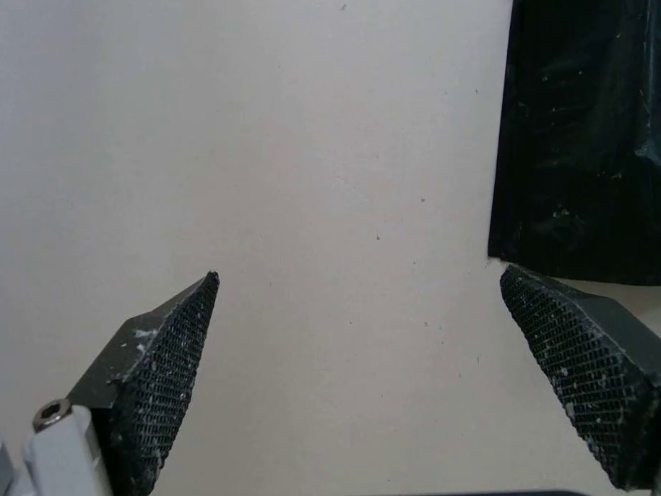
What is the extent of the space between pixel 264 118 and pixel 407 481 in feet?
1.543

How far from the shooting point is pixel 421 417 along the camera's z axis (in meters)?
0.534

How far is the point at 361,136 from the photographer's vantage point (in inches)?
19.34

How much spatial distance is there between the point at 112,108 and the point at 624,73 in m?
0.645

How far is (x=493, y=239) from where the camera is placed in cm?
48.2

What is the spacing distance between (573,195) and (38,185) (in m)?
0.729

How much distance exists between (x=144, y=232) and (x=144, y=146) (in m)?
0.092

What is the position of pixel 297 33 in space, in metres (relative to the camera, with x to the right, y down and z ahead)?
(-0.046, -0.221, 0.485)

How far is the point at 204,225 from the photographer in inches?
20.49

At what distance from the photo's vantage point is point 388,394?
536 millimetres

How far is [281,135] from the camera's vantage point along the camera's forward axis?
1.655 feet

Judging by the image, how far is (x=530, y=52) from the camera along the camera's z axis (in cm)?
44.0

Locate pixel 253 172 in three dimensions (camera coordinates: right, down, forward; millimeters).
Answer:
(-112, -82, 514)

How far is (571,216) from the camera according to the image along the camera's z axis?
43.7 cm

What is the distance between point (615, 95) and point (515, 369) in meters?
0.291

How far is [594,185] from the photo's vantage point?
422 millimetres

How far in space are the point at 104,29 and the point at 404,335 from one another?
0.525 meters

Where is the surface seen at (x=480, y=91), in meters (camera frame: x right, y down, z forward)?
(0.198, -0.155, 0.463)
